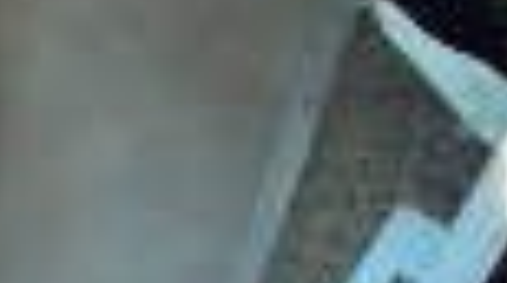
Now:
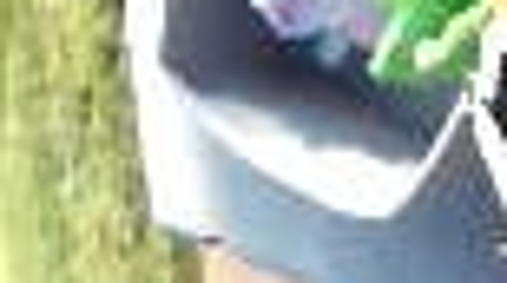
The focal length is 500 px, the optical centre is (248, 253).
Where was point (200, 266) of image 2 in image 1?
out of view
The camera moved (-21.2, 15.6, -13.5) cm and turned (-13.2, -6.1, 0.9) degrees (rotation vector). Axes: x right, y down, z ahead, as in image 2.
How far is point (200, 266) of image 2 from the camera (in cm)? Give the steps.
Match in image 1: out of view, so can't triangulate
Depth: about 169.8 cm
